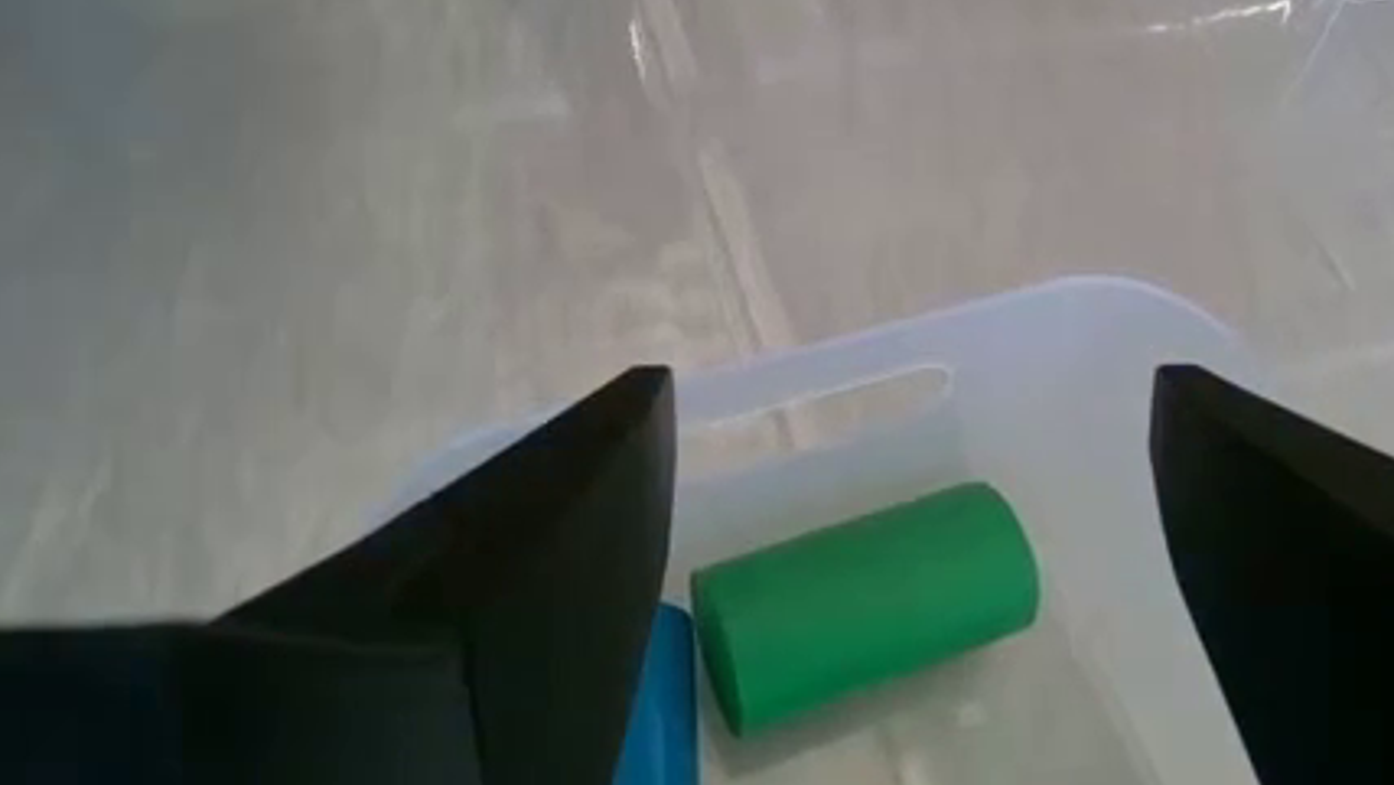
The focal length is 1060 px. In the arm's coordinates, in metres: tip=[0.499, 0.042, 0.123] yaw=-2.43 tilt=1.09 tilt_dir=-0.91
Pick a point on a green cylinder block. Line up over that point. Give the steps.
Green cylinder block: at (861, 600)
Spot straight below the gripper: (796, 773)
Offset right in the image: about 0.008 m
Offset up in the image: about 0.020 m
Image right, in the arm's axes = (cos(yaw), sin(yaw)) = (cos(-2.43), sin(-2.43)) = (-0.757, -0.653)
Image up, in the arm's axes = (-sin(yaw), cos(yaw)) = (0.653, -0.757)
Move = offset right * image right + offset up * image up = 0.008 * (-0.757, -0.653) + 0.020 * (0.653, -0.757) = (0.007, -0.020) m
New position = tip + move = (0.499, 0.042) + (0.007, -0.020) = (0.506, 0.022) m
Distance to move = sqrt(0.007^2 + (-0.020)^2) = 0.021 m
Already lined up (within 0.02 m)? 0.021 >= 0.02, so no
